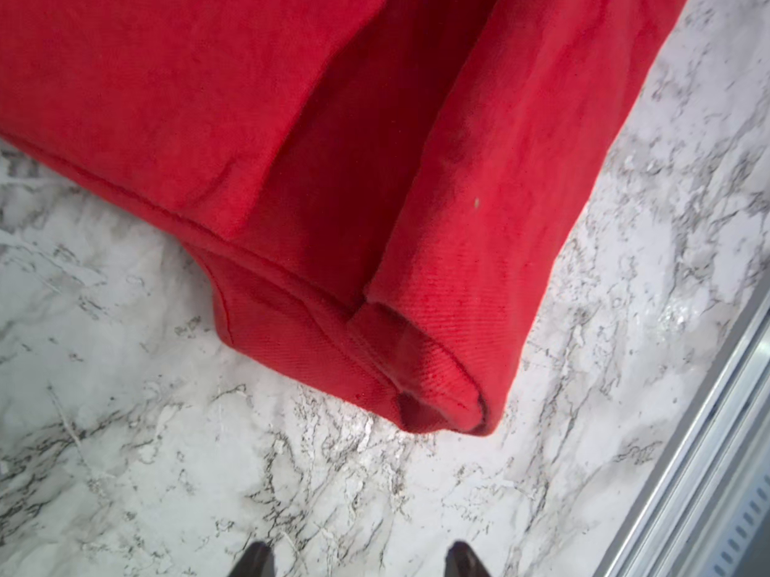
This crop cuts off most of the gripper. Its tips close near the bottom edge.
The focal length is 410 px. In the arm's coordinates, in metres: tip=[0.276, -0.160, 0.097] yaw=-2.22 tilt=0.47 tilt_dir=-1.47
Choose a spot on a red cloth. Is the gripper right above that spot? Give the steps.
Red cloth: pixel (357, 115)
Where the gripper would land: (278, 420)
Error right in the image: about 0.032 m
Error up in the image: about 0.116 m
Image right, in the arm's axes = (cos(yaw), sin(yaw)) = (cos(-2.22), sin(-2.22)) = (-0.605, -0.797)
Image up, in the arm's axes = (-sin(yaw), cos(yaw)) = (0.797, -0.605)
Move = error right * image right + error up * image up = 0.032 * (-0.605, -0.797) + 0.116 * (0.797, -0.605) = (0.073, -0.096) m
New position = tip + move = (0.276, -0.160) + (0.073, -0.096) = (0.349, -0.256) m
Distance to move = sqrt(0.073^2 + (-0.096)^2) = 0.121 m
Lined up (within 0.02 m)? 0.121 >= 0.02, so no
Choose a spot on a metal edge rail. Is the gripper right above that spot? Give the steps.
Metal edge rail: pixel (699, 457)
Where the gripper would land: (278, 420)
Error right in the image: about 0.288 m
Error up in the image: about -0.064 m
Image right, in the arm's axes = (cos(yaw), sin(yaw)) = (cos(-2.22), sin(-2.22)) = (-0.605, -0.797)
Image up, in the arm's axes = (-sin(yaw), cos(yaw)) = (0.797, -0.605)
Move = error right * image right + error up * image up = 0.288 * (-0.605, -0.797) + (-0.064) * (0.797, -0.605) = (-0.225, -0.191) m
New position = tip + move = (0.276, -0.160) + (-0.225, -0.191) = (0.051, -0.351) m
Distance to move = sqrt((-0.225)^2 + (-0.191)^2) = 0.295 m
Lined up (within 0.02 m)? 0.295 >= 0.02, so no
